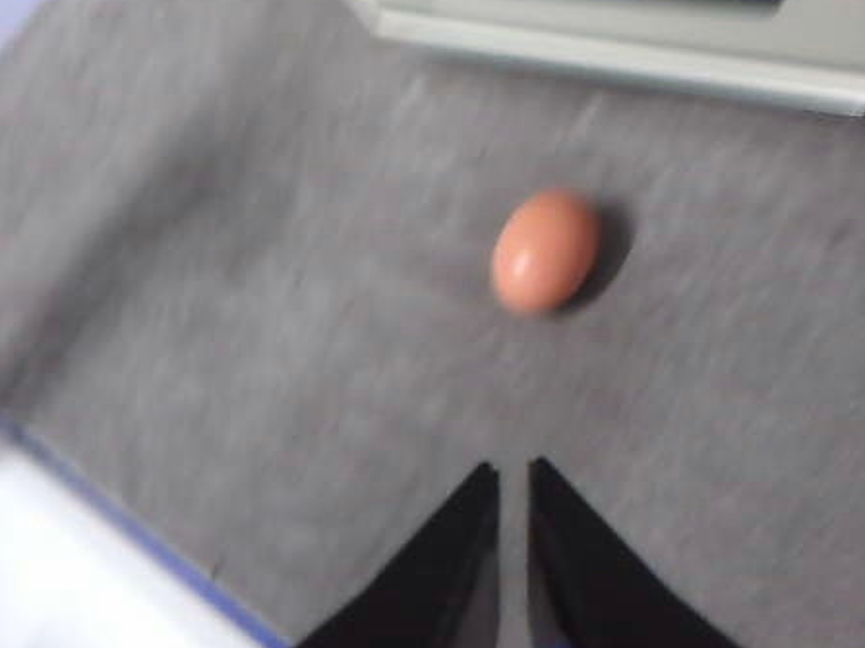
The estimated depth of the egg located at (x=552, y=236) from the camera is 37.8 cm.
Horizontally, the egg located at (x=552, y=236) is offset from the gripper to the right.
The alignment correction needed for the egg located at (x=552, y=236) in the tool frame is 1.9 cm right and 4.8 cm down.
